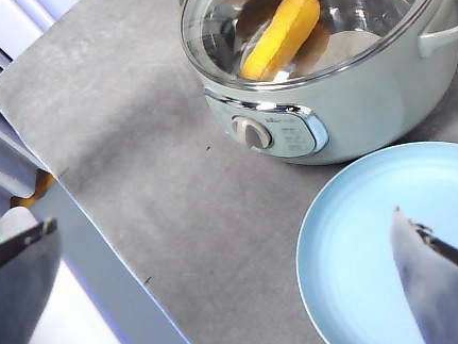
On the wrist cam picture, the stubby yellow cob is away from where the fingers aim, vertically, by 1.2 centimeters up.
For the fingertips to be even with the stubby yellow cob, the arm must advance 38.0 centimeters.
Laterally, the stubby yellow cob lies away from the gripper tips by 6.8 centimeters right.
